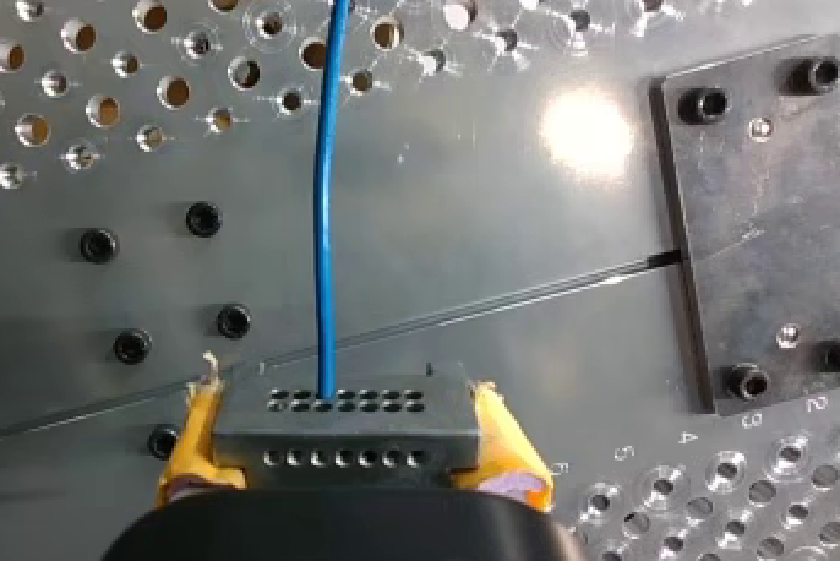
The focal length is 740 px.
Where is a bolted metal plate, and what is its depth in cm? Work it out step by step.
Position in the image: (760, 207)
Opposite edges: (747, 58), (803, 392)
Size in pixels = sqrt((803 - 747)^2 + (392 - 58)^2) = 339 px
True size: about 9.7 cm
Depth = focal length * true size / size in pixels = 740 * 9.7 / 339 = 21.2 cm
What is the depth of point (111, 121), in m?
0.202
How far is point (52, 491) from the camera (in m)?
0.224
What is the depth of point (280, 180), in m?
0.206
